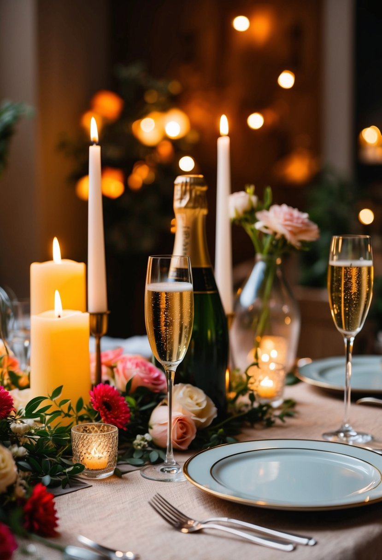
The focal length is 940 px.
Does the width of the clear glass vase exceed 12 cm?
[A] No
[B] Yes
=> A
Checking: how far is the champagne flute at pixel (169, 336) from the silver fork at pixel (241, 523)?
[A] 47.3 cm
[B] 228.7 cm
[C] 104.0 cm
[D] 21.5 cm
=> D
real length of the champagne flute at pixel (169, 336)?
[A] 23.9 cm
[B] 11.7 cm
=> A
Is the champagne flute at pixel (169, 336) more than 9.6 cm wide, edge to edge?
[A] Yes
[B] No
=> B
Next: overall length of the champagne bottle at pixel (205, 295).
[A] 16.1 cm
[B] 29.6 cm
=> B
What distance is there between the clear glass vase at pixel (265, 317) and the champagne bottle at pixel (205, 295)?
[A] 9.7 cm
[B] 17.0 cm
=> B
